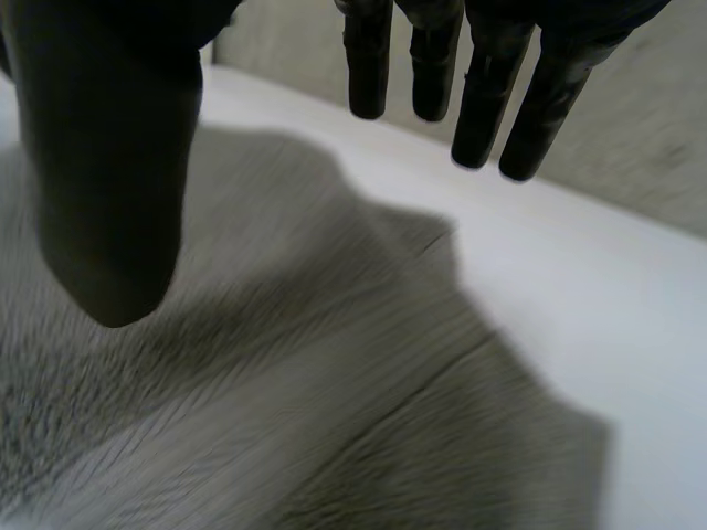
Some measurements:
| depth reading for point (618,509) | 21.0 centimetres |
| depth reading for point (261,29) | 76.8 centimetres |
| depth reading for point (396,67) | 63.5 centimetres |
